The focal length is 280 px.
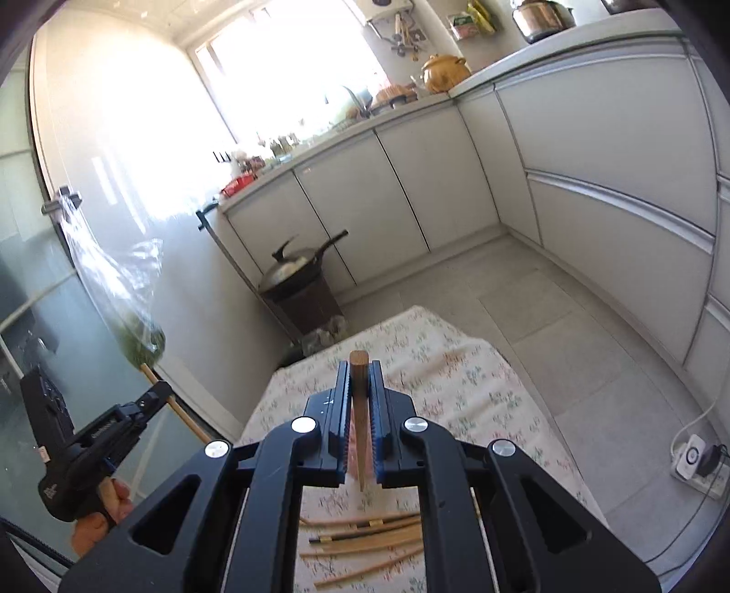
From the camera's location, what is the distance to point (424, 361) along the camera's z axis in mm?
523

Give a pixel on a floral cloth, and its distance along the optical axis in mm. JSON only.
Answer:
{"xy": [434, 388], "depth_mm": 471}

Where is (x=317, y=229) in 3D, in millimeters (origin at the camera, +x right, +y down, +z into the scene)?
(-198, -334, 1264)

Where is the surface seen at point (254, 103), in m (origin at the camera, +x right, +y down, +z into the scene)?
(-0.715, -1.341, 1.457)

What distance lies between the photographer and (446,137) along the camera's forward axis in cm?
105.2

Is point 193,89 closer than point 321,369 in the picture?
No

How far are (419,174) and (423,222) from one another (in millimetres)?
227

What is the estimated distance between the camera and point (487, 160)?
1037 mm

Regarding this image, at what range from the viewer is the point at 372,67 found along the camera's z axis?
130.8 centimetres

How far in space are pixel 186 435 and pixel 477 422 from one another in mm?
600

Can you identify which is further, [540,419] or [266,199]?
[266,199]

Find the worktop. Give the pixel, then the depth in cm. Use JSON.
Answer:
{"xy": [456, 365], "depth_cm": 48.9}

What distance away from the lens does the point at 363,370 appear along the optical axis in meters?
0.114

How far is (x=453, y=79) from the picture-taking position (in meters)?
0.853

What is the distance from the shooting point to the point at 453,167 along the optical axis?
3.685 ft

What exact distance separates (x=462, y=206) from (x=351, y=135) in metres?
0.607

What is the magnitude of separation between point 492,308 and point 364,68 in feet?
5.254

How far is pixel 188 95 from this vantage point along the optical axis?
1121mm

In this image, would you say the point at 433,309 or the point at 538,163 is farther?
the point at 433,309
